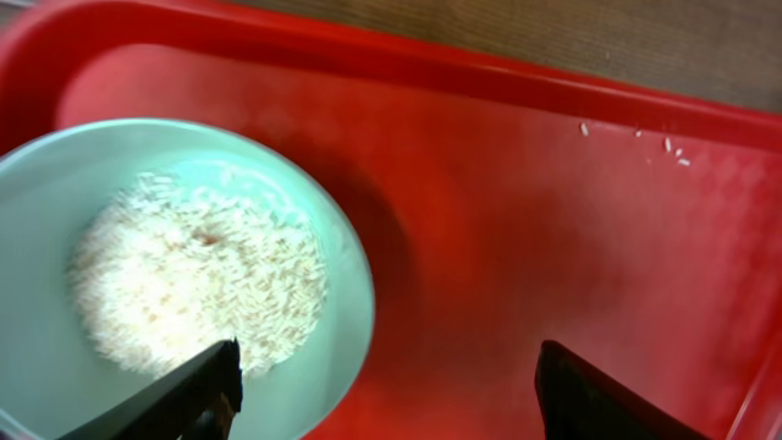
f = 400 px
the move, not forward, that aims the claw at the pale green bowl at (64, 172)?
Left by 9.4 centimetres and up by 3.5 centimetres

